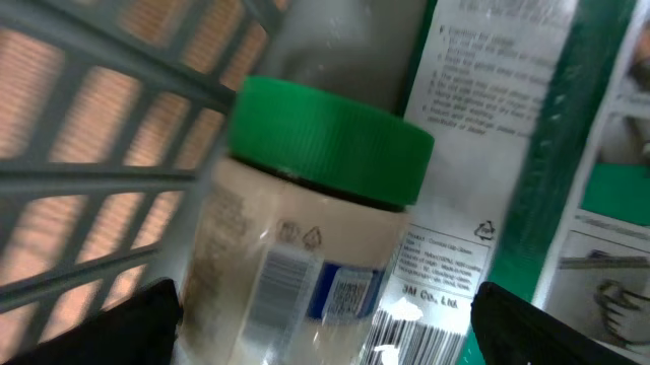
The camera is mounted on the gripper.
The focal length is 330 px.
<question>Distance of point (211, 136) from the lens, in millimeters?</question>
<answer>Maybe 137 mm.</answer>
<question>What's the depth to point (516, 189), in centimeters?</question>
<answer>Its depth is about 13 cm.</answer>
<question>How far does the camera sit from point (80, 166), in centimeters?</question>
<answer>Approximately 9 cm.</answer>
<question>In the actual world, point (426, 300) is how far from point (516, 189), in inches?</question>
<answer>It's about 2 in.</answer>
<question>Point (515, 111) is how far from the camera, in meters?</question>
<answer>Around 0.13 m.</answer>
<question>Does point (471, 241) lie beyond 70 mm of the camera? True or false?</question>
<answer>True.</answer>
